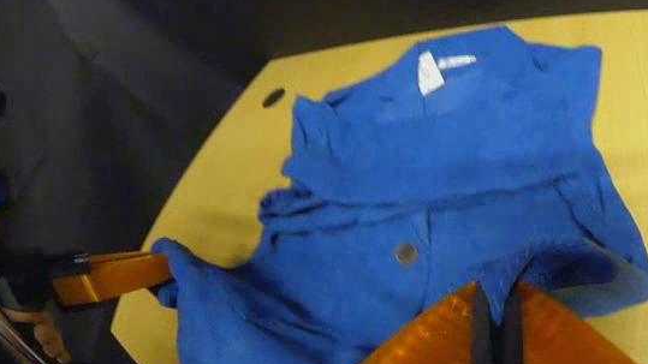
Prompt: How far away does the surface at (422, 342) sit from the point where this was shot? (Unit: cm)
Response: 10.4 cm.

Prompt: What's the as-the-crow-flies distance from the shirt near (440, 191) to the surface at (584, 36)? (Unit: cm)
Response: 32.2 cm.

Prompt: Looking at this photo, is the surface at (379, 77) or the shirt near (440, 191) farther from where the picture was taken?
Response: The surface at (379, 77).

Prompt: At what distance from the camera does the surface at (584, 36) appear? (Unit: cm)
Response: 38.7 cm.

Prompt: depth of the surface at (249, 141)
(Unit: cm)
Response: 69.5 cm.

Prompt: Looking at this photo, what's the depth of the surface at (569, 132)? (Unit: cm)
Response: 32.4 cm.

Prompt: Looking at this photo, is the surface at (404, 0) or the surface at (319, 333) farther from where the picture was taken?
Response: The surface at (404, 0).

Prompt: Q: distance between the surface at (319, 333) and the surface at (249, 141)? (Unit: cm)
Response: 44.4 cm.

